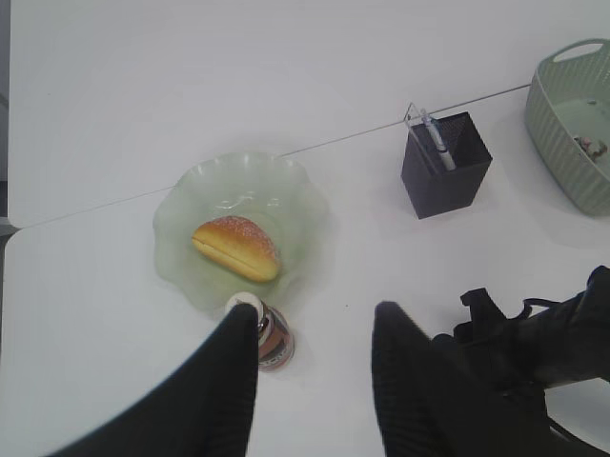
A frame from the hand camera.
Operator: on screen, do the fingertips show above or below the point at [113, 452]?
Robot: above
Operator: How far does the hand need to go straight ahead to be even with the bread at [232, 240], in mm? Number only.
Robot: 400
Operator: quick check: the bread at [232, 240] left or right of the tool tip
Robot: left
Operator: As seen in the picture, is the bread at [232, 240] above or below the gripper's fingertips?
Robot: above
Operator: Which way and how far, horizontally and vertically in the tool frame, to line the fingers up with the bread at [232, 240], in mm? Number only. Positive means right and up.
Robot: (-91, -155)
